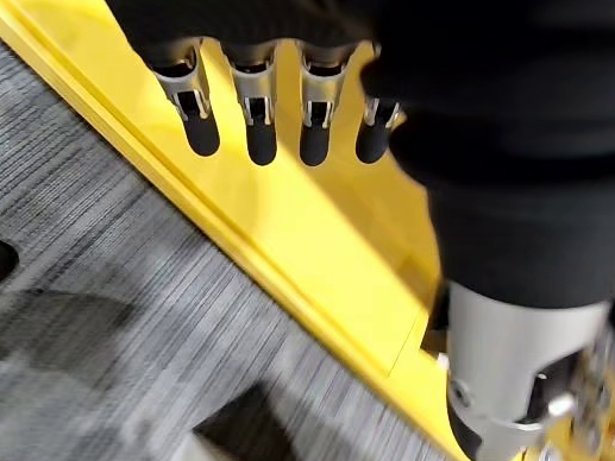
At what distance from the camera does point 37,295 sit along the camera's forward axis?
1.625 feet

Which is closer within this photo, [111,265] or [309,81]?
[309,81]

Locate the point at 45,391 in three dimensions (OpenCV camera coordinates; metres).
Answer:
(-0.350, 0.215, 0.471)

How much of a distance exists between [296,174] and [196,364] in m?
0.358

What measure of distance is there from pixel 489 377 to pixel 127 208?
0.598 metres

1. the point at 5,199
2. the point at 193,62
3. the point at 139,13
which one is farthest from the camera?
the point at 5,199

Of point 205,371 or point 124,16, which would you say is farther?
point 205,371

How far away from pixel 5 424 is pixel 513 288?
610mm

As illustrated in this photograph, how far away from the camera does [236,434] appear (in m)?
0.600

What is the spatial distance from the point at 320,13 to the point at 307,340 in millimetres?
683

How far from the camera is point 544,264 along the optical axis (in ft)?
0.203

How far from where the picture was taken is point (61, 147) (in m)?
0.544

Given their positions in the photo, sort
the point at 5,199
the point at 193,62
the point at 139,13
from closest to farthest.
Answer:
the point at 139,13
the point at 193,62
the point at 5,199

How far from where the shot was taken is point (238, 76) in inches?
5.13

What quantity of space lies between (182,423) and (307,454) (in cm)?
25.0

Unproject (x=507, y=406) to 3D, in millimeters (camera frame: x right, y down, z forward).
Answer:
(51, 45, 90)

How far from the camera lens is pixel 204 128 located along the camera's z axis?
0.492ft

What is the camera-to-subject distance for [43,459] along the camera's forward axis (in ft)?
1.493

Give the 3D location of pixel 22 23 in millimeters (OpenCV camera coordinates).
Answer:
(-264, -191, 339)

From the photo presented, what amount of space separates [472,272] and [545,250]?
0.55 inches

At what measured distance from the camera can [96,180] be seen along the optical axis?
562 mm

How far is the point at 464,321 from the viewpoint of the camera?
81 mm
